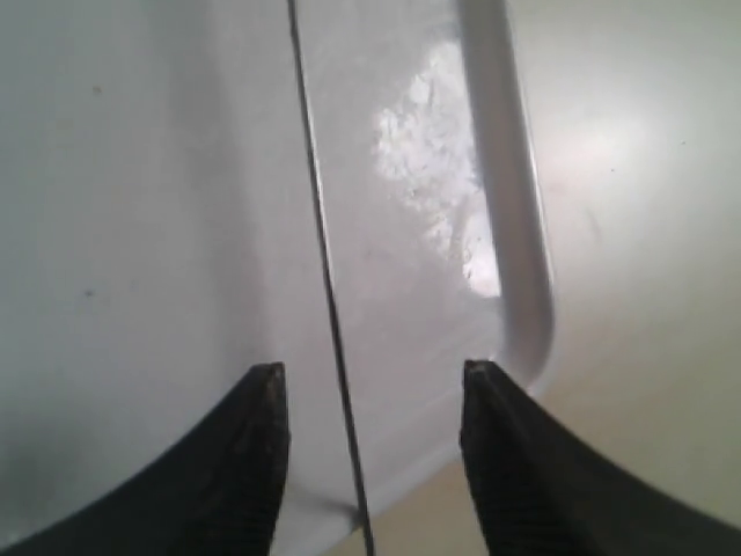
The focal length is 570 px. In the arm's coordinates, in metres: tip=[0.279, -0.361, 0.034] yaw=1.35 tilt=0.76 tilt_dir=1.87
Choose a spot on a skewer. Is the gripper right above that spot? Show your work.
Skewer: at (328, 291)
Where the gripper would land: (273, 370)
Offset right in the image ≈ 0.018 m
Offset up in the image ≈ 0.019 m
Image right, in the arm's axes = (cos(yaw), sin(yaw)) = (cos(1.35), sin(1.35)) = (0.219, 0.976)
Image up, in the arm's axes = (-sin(yaw), cos(yaw)) = (-0.976, 0.219)
Move = offset right · image right + offset up · image up = 0.018 · (0.219, 0.976) + 0.019 · (-0.976, 0.219) = (-0.015, 0.022) m
Target = tip + move = (0.279, -0.361) + (-0.015, 0.022) = (0.264, -0.339) m
Length of the move = √((-0.015)² + 0.022²) = 0.027 m
Lined up (within 0.02 m)? 0.027 ≥ 0.02, so no
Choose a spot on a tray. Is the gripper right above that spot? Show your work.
Tray: at (511, 232)
Where the gripper would land: (273, 370)
Offset right in the image ≈ 0.099 m
Offset up in the image ≈ 0.039 m
Image right, in the arm's axes = (cos(yaw), sin(yaw)) = (cos(1.35), sin(1.35)) = (0.219, 0.976)
Image up, in the arm's axes = (-sin(yaw), cos(yaw)) = (-0.976, 0.219)
Move = offset right · image right + offset up · image up = 0.099 · (0.219, 0.976) + 0.039 · (-0.976, 0.219) = (-0.016, 0.105) m
Target = tip + move = (0.279, -0.361) + (-0.016, 0.105) = (0.263, -0.256) m
Length of the move = √((-0.016)² + 0.105²) = 0.106 m
Lined up (within 0.02 m)? 0.106 ≥ 0.02, so no
